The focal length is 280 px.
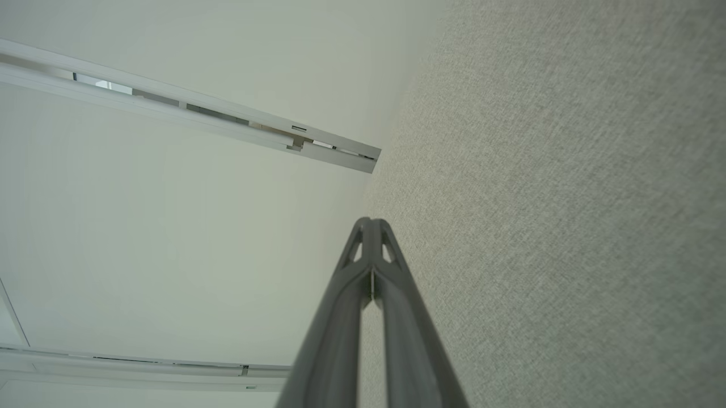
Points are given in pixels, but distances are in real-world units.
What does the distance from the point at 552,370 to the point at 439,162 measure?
167 millimetres

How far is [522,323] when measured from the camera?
145 millimetres

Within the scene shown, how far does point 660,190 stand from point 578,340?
70 mm

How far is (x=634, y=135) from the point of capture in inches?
4.50

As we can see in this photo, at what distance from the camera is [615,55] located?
0.416ft

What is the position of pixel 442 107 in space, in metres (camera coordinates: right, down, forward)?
(0.077, -0.091, 0.267)

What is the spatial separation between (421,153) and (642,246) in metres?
0.197

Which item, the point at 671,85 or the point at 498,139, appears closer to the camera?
the point at 671,85

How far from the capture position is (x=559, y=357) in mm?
125

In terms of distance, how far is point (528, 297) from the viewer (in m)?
0.144

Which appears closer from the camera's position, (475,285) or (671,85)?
(671,85)

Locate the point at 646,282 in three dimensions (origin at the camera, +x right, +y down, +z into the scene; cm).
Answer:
(10.8, 3.0, 10.2)

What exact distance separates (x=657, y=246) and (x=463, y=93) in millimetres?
178

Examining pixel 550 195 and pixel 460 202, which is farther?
pixel 460 202

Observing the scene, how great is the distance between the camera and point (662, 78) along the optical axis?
0.353ft

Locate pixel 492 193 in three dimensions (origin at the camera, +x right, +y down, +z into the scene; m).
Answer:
(0.084, -0.006, 0.181)

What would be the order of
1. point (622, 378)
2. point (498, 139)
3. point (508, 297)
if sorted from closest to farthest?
point (622, 378), point (508, 297), point (498, 139)

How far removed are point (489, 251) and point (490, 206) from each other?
29mm

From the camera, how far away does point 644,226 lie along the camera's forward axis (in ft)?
0.347

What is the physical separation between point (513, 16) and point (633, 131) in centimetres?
13.7

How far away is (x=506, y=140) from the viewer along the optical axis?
0.587ft

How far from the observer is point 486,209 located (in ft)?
0.596

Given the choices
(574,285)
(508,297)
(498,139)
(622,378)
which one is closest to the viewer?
(622,378)
